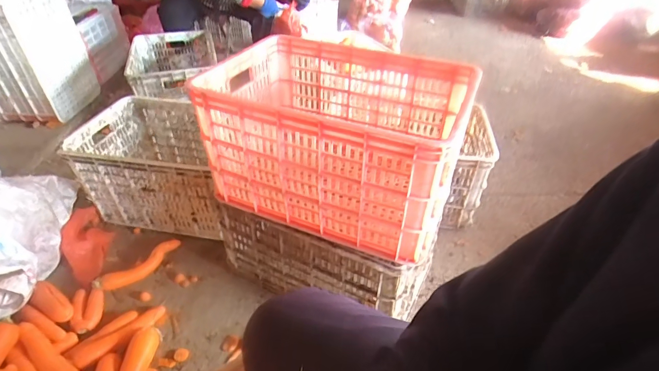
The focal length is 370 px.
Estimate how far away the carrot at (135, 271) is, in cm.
105.8
